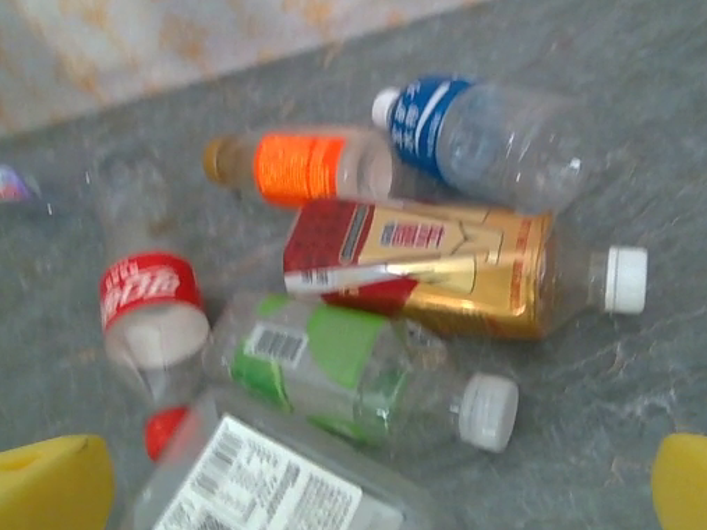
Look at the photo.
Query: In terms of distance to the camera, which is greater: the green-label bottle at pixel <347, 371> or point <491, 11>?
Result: point <491, 11>
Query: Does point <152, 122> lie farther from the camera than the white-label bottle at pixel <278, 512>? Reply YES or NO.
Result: YES
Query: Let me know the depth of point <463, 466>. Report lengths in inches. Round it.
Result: 11 inches
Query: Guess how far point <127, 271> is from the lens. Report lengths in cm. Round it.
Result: 34 centimetres
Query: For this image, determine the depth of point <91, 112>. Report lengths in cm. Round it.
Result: 62 centimetres
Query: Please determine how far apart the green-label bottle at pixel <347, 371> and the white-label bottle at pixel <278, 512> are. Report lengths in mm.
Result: 67 millimetres
